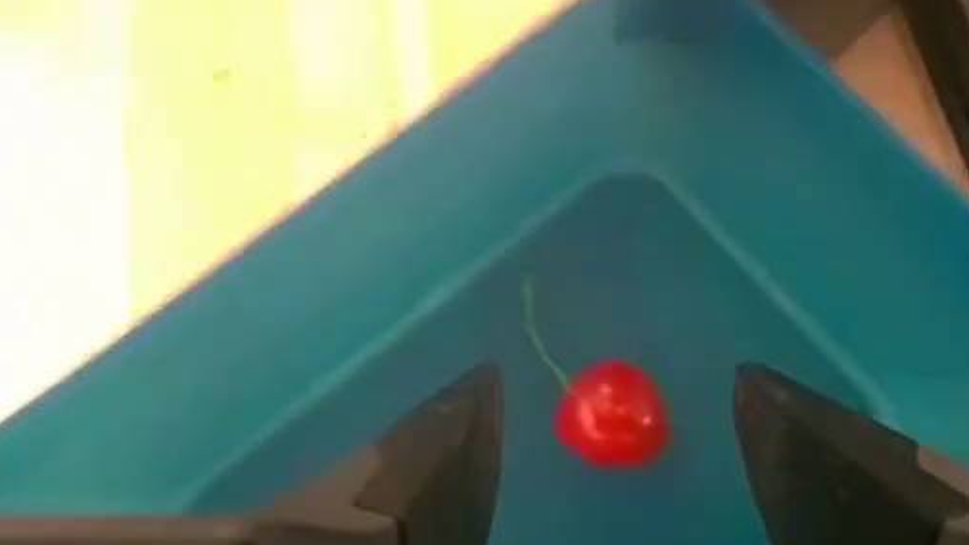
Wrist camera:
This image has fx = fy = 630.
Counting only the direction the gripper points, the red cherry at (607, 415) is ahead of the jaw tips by 1.7 inches.
